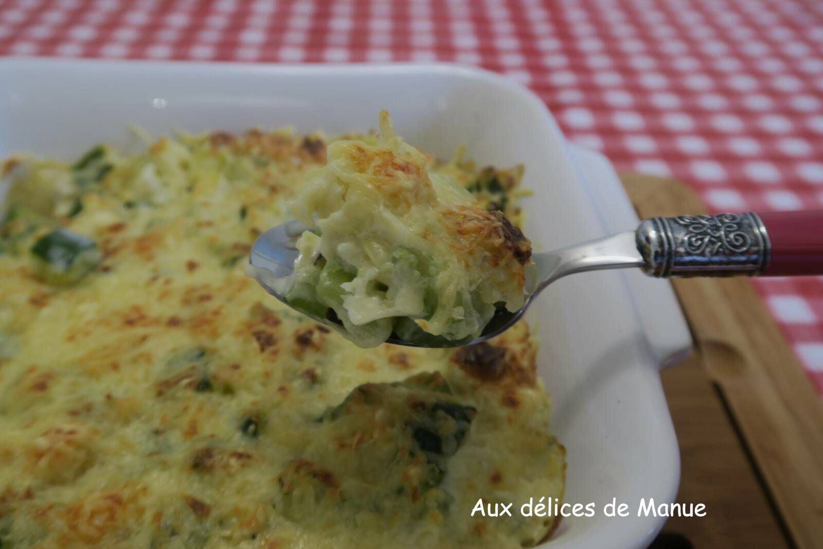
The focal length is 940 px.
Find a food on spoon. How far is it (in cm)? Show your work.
Pixel: (403, 246)
Edges: (296, 200), (522, 300)
Size in pixels = √((522 − 296)² + (300 − 200)²) = 247 px
Physical size ≈ 5.3 cm
Depth = focal length × physical size ÷ size in pixels = 940 × 5.3 ÷ 247 = 20.2 cm
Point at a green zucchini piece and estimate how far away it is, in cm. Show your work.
Pixel: (64, 257)
Edges: (34, 259), (100, 253)
Size in pixels = √((100 − 34)² + (259 − 253)²) = 66 px
Physical size ≈ 1.9 cm
Depth = focal length × physical size ÷ size in pixels = 940 × 1.9 ÷ 66 = 27.1 cm
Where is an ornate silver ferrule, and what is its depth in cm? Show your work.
Pixel: (703, 245)
Edges: (637, 245), (770, 244)
Size in pixels = √((770 − 637)² + (245 − 244)²) = 133 px
Physical size ≈ 3.1 cm
Depth = focal length × physical size ÷ size in pixels = 940 × 3.1 ÷ 133 = 21.9 cm
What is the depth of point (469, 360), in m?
0.244
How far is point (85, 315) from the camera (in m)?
0.255
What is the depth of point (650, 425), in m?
0.210
